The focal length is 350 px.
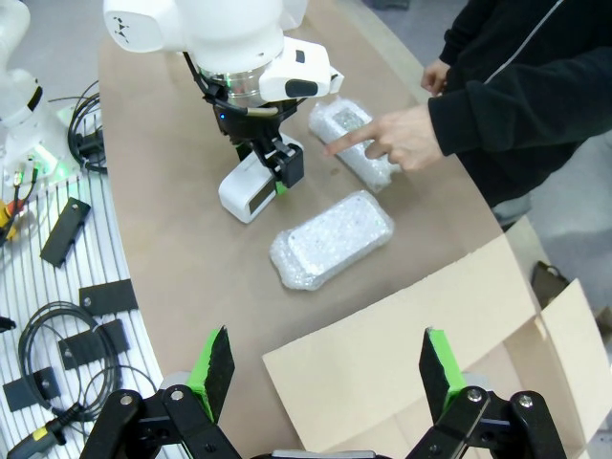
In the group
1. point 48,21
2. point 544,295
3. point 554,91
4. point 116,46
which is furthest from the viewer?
point 48,21

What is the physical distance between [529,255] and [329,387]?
1626mm

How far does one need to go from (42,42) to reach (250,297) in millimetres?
2856

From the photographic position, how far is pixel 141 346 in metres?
0.561

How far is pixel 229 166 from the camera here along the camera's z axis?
0.543 metres

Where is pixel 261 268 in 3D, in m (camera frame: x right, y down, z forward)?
(-0.063, 0.043, 0.488)

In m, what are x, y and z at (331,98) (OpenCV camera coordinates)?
(0.048, -0.261, 0.616)

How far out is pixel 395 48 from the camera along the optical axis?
1.971 meters

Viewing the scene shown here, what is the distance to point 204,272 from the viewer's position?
478mm

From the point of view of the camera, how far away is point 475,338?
14.45 inches

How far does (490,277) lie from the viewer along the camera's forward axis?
388 mm

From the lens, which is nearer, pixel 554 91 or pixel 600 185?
pixel 554 91

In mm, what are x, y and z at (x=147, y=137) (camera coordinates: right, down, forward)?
(-278, -177, 550)

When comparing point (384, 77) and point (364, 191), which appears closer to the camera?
point (364, 191)

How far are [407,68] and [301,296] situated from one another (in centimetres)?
192.3

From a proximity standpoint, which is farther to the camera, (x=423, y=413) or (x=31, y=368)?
(x=31, y=368)

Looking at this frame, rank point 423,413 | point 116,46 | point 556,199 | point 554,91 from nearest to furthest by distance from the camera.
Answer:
1. point 554,91
2. point 423,413
3. point 116,46
4. point 556,199

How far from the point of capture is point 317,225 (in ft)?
1.521

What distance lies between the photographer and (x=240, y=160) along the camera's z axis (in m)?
0.496

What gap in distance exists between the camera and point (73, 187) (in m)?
0.657

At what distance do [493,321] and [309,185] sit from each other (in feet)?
1.110

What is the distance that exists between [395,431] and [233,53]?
0.506 m

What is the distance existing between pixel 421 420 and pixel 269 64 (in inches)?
19.58
